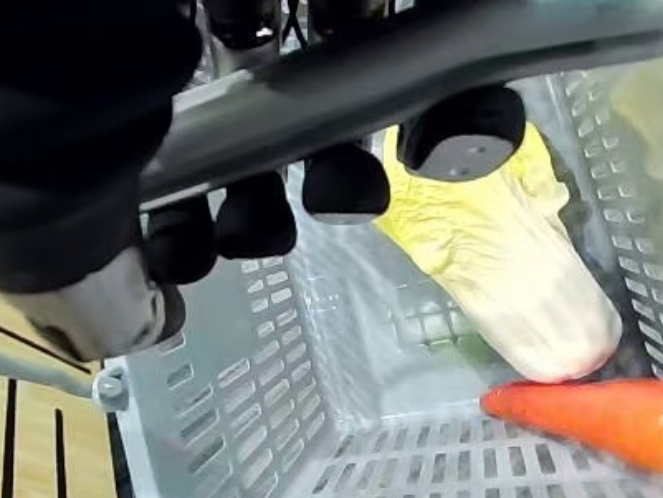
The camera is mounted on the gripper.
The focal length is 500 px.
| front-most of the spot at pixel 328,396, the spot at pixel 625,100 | spot at pixel 625,100 |
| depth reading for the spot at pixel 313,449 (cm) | 34 |
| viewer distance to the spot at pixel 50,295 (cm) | 7 |
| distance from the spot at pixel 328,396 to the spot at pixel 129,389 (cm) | 19 |
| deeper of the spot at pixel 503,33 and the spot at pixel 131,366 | spot at pixel 131,366 |
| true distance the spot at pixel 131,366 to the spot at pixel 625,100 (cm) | 25 |
